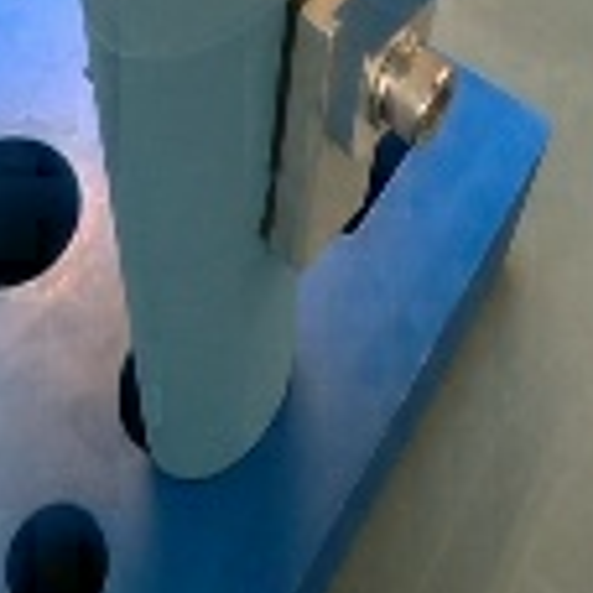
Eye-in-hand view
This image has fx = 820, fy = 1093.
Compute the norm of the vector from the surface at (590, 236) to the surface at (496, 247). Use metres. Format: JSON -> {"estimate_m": 0.074}
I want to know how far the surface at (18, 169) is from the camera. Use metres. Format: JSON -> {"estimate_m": 0.240}
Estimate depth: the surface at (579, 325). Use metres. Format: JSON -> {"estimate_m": 0.289}
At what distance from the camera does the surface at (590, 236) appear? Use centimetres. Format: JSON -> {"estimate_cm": 30.9}
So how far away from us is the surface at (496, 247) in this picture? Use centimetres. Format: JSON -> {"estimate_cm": 25.2}
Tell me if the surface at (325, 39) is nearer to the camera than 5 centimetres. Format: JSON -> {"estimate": false}
